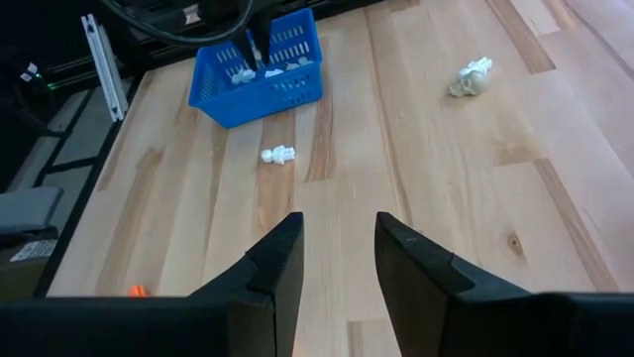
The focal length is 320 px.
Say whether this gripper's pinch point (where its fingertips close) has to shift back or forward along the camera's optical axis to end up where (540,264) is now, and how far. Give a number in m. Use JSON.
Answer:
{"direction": "forward", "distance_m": 0.111}

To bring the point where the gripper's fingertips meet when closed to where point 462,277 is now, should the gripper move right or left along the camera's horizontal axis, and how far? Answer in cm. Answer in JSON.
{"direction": "right", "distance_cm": 1.9}

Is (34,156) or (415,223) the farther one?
(34,156)

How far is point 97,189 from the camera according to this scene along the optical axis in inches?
15.98

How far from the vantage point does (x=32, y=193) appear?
0.767m

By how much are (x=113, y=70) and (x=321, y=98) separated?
1.090ft

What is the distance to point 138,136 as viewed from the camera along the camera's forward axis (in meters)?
0.444

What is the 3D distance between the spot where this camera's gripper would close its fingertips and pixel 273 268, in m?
0.045

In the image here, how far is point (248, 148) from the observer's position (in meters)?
0.368

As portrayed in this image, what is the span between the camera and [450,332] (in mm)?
61

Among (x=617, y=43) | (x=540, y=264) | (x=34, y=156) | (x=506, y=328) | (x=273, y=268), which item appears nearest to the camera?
(x=506, y=328)

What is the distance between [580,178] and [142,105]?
53.3 centimetres

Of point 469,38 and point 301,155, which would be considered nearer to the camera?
point 301,155

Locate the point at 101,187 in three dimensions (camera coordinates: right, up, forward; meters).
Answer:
(-0.270, -0.015, 0.406)

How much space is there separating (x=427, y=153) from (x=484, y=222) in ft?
0.260

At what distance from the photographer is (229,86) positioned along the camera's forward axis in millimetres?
433

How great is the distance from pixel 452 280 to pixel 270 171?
285 mm

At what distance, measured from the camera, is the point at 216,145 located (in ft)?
1.267

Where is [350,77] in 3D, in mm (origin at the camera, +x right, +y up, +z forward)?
(42, 116, 383)

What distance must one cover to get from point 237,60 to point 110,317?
431 mm

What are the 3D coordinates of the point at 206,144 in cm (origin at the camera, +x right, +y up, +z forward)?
(-13.2, 3.9, 39.3)

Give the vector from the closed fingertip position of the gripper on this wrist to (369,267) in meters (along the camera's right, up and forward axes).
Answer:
(0.033, -0.053, 0.145)

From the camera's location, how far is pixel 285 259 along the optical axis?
2.85 inches

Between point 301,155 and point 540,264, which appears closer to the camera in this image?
point 540,264

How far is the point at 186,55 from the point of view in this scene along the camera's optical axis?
519 mm

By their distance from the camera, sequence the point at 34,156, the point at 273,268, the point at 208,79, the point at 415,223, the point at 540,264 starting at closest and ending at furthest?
the point at 273,268 < the point at 540,264 < the point at 415,223 < the point at 208,79 < the point at 34,156
